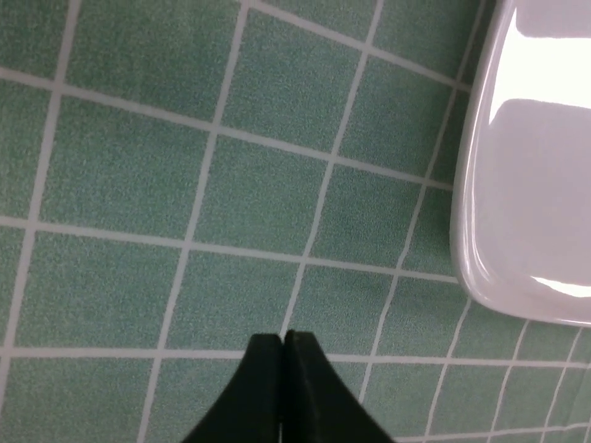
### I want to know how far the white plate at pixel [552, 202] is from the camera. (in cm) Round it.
27

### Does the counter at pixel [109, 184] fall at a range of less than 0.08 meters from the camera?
no

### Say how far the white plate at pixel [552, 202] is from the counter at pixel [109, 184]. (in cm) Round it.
20

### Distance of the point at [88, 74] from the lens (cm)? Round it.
15

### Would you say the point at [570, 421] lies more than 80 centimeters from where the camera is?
no

